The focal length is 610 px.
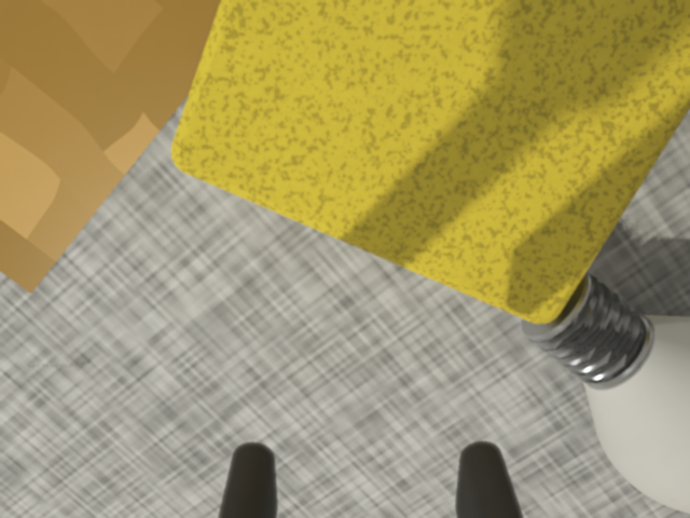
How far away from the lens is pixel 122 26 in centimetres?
11.7

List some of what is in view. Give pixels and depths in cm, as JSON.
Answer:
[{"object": "bulb", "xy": [629, 384], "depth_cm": 11.0}]

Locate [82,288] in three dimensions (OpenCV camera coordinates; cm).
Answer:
(-5.8, 0.7, 13.6)

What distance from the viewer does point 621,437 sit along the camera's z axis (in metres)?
0.114

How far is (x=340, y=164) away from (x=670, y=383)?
6.9 cm

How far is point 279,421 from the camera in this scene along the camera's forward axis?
14.7 cm

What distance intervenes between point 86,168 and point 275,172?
5.2cm

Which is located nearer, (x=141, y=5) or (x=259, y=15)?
(x=259, y=15)

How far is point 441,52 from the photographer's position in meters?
0.090

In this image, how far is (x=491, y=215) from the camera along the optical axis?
0.322 ft

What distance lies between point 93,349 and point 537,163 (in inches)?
4.16

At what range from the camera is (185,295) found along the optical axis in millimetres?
136

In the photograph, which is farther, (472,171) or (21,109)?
(21,109)

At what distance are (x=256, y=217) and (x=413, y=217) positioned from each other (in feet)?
0.141

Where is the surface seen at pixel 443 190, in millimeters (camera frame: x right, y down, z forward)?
(16, -11, 97)

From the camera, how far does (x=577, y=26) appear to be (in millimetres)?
88

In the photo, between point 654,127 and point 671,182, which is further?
point 671,182

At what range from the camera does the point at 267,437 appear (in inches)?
5.86
